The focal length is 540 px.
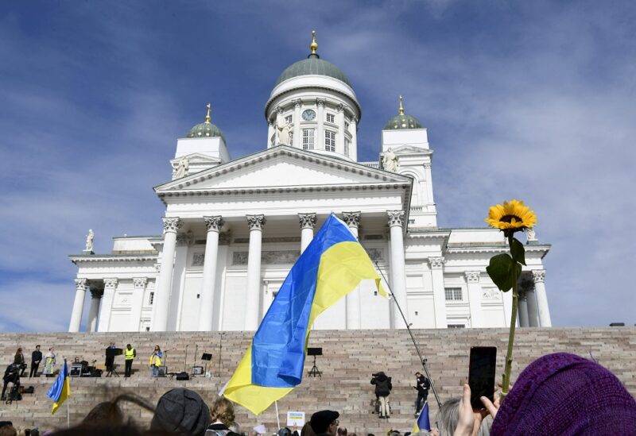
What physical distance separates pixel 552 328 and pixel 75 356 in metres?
20.9

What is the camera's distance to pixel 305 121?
5281 centimetres

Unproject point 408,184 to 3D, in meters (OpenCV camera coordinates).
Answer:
(5.82, -2.15, 34.78)

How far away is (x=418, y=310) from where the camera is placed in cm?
4050

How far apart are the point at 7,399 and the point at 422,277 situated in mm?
31348

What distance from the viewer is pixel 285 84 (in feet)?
185

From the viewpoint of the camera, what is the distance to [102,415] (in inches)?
48.1

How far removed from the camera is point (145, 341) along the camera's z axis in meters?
24.7

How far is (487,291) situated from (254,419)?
3482 centimetres

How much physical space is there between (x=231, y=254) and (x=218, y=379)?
20.3 metres

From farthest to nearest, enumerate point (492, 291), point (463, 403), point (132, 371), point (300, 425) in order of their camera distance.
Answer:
point (492, 291), point (132, 371), point (300, 425), point (463, 403)

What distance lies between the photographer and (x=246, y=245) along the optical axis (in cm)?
3753

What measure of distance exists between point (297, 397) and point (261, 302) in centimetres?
2093

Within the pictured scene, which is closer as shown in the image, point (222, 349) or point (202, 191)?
point (222, 349)

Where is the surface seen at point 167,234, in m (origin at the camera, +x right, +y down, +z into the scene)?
(-9.66, 1.07, 34.56)

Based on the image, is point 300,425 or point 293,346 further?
point 300,425

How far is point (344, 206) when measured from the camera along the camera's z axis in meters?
34.7

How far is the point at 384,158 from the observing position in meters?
39.4

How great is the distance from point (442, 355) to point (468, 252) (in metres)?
25.9

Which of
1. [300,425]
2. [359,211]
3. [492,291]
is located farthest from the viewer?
[492,291]

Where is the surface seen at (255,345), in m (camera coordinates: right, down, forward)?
(-0.79, 1.60, 6.79)

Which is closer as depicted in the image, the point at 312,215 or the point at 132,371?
the point at 132,371

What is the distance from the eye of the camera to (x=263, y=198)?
3516 cm
